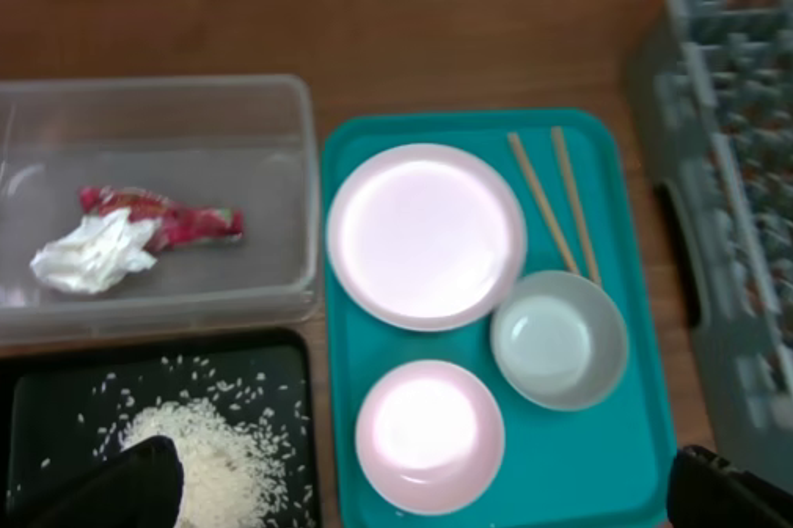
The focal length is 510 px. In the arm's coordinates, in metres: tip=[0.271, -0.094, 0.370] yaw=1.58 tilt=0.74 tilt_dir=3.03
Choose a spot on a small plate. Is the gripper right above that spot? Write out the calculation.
Small plate: at (427, 230)
Spot straight below the gripper: (381, 436)
Gap right in the image ~ 0.040 m
Gap up in the image ~ 0.193 m
Image right, in the arm's axes = (cos(yaw), sin(yaw)) = (cos(1.58), sin(1.58)) = (-0.009, 1.000)
Image up, in the arm's axes = (-sin(yaw), cos(yaw)) = (-1.000, -0.009)
Move = gap right * image right + gap up * image up = 0.040 * (-0.009, 1.000) + 0.193 * (-1.000, -0.009) = (-0.193, 0.038) m
Goal = tip + move = (0.271, -0.094) + (-0.193, 0.038) = (0.078, -0.056) m
Length of the move = sqrt((-0.193)**2 + 0.038**2) = 0.197 m
Lined up (within 0.02 m)? 0.197 >= 0.02, so no
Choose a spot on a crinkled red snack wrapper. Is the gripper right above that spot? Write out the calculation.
Crinkled red snack wrapper: at (190, 225)
Spot straight below the gripper: (381, 436)
Gap right in the image ~ -0.175 m
Gap up in the image ~ 0.179 m
Image right, in the arm's axes = (cos(yaw), sin(yaw)) = (cos(1.58), sin(1.58)) = (-0.009, 1.000)
Image up, in the arm's axes = (-sin(yaw), cos(yaw)) = (-1.000, -0.009)
Move = gap right * image right + gap up * image up = -0.175 * (-0.009, 1.000) + 0.179 * (-1.000, -0.009) = (-0.177, -0.177) m
Goal = tip + move = (0.271, -0.094) + (-0.177, -0.177) = (0.094, -0.271) m
Length of the move = sqrt((-0.177)**2 + (-0.177)**2) = 0.250 m
Lined up (within 0.02 m)? 0.250 >= 0.02, so no
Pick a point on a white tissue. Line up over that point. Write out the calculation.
White tissue: at (85, 261)
Spot straight below the gripper: (381, 436)
Gap right in the image ~ -0.248 m
Gap up in the image ~ 0.135 m
Image right, in the arm's axes = (cos(yaw), sin(yaw)) = (cos(1.58), sin(1.58)) = (-0.009, 1.000)
Image up, in the arm's axes = (-sin(yaw), cos(yaw)) = (-1.000, -0.009)
Move = gap right * image right + gap up * image up = -0.248 * (-0.009, 1.000) + 0.135 * (-1.000, -0.009) = (-0.133, -0.249) m
Goal = tip + move = (0.271, -0.094) + (-0.133, -0.249) = (0.138, -0.343) m
Length of the move = sqrt((-0.133)**2 + (-0.249)**2) = 0.282 m
Lined up before the move (within 0.02 m)? 0.282 >= 0.02, so no
